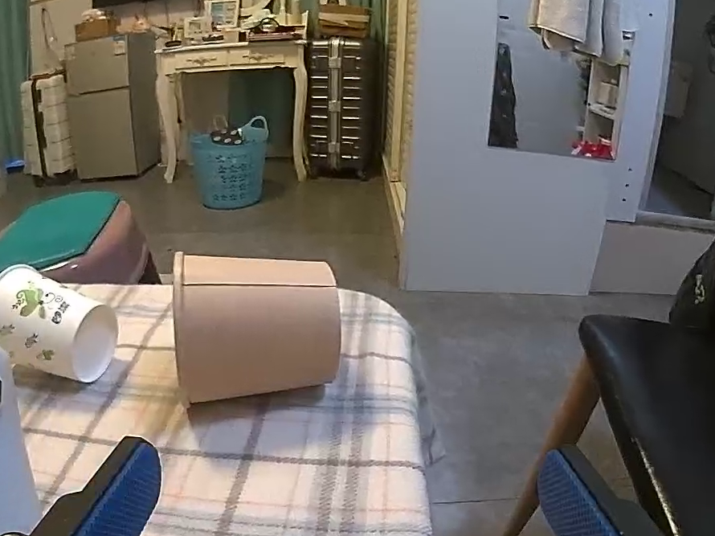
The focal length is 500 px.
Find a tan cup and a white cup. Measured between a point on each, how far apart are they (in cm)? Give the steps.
Tan cup: pixel (255, 325), depth ≈ 24.7 cm
White cup: pixel (51, 329), depth ≈ 26.2 cm
Difference across the image ≈ 13.4 cm
Depth difference = 26.2 − 24.7 = 1.5 cm
Total distance = √(difference across the image² + depth difference²) = √(13.4² + 1.5²) = 13.5 cm
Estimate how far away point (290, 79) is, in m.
2.360
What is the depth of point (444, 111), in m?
1.179
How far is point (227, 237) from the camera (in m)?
1.790
